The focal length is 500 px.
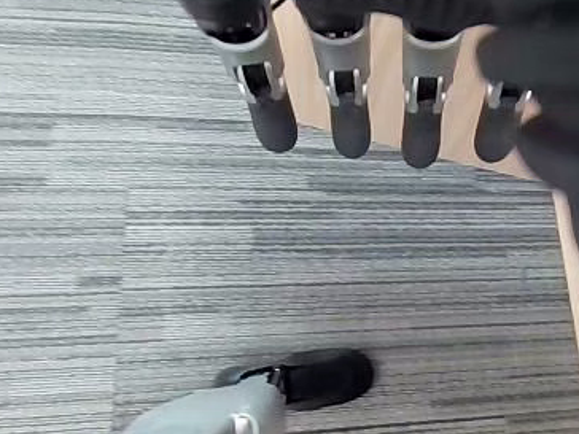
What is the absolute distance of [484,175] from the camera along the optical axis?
64.5 centimetres

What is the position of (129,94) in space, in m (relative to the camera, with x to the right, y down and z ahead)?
(-0.196, -0.151, 0.678)

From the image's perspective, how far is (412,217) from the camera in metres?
0.625

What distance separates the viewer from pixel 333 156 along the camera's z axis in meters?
0.652

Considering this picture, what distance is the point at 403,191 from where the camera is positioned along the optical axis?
0.636 meters

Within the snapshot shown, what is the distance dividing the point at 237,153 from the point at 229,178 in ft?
0.117

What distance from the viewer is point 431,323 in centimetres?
58.1

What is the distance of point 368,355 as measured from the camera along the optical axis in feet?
1.869

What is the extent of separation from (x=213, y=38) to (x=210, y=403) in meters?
0.336

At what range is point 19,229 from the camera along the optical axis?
625mm

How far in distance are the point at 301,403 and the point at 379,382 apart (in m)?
0.096

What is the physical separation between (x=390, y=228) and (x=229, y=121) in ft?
0.808

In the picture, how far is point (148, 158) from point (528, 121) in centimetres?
62.0

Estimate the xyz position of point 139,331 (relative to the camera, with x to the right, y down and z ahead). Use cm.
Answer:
(-16.8, 13.1, 58.5)

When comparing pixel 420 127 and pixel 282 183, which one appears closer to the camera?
pixel 420 127

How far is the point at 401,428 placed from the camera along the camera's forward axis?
21.41 inches

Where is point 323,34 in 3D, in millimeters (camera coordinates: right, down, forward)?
(10, -49, 140)

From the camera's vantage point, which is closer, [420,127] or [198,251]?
[420,127]

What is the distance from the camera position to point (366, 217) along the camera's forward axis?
2.049 feet

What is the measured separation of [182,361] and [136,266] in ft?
0.408
